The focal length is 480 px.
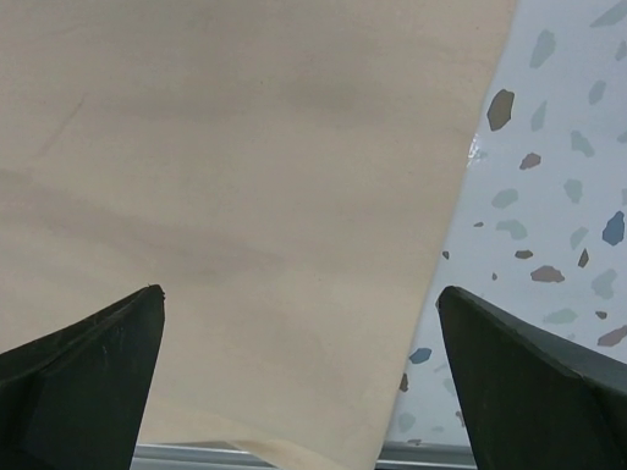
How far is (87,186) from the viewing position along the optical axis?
260 millimetres

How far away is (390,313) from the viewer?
0.973ft

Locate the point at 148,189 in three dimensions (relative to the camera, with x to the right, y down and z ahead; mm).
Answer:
(-90, -25, 261)

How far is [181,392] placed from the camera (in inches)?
13.08

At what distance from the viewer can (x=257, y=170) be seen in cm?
25.5

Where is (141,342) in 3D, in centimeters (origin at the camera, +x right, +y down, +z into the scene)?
(-4.6, 2.9, 12.7)

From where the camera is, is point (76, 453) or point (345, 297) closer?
point (76, 453)

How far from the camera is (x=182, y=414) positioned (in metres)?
0.342

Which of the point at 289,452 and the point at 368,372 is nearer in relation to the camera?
the point at 368,372

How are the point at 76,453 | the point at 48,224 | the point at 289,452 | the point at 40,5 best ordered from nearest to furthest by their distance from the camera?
1. the point at 76,453
2. the point at 40,5
3. the point at 48,224
4. the point at 289,452

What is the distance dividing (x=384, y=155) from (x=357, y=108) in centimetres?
2.9

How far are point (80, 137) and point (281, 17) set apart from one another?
12.0 cm

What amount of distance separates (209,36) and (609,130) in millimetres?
205

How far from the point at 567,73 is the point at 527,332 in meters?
0.181

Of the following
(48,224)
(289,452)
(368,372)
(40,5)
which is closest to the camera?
(40,5)

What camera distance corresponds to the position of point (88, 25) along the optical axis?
222 mm

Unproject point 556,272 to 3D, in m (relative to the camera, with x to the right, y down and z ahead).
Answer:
(0.146, 0.023, 0.289)

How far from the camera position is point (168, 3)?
0.714ft

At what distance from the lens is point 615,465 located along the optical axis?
2.60 inches

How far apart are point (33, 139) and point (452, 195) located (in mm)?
225

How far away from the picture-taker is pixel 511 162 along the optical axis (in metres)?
0.256

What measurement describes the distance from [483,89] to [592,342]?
0.189m

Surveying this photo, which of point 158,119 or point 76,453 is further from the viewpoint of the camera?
point 158,119
